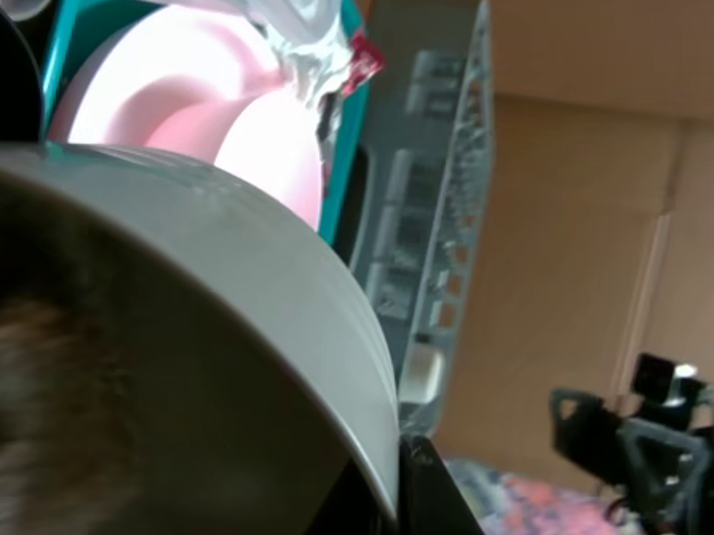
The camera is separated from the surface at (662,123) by 1012 mm.
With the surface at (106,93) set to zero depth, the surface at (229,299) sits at -122 mm.
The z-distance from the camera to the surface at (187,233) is 74 mm.
